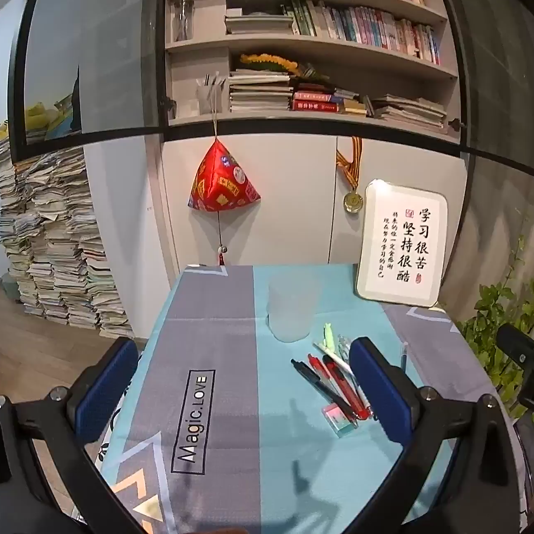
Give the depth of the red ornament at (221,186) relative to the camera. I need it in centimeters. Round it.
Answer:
Approximately 58cm
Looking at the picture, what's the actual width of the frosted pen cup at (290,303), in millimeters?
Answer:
Approximately 75mm
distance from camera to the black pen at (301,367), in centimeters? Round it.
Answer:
Approximately 34cm
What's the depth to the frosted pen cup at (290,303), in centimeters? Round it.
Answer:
Approximately 35cm
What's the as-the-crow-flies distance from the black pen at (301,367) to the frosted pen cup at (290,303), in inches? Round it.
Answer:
Approximately 4in
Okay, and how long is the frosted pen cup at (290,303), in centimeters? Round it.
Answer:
Approximately 11cm
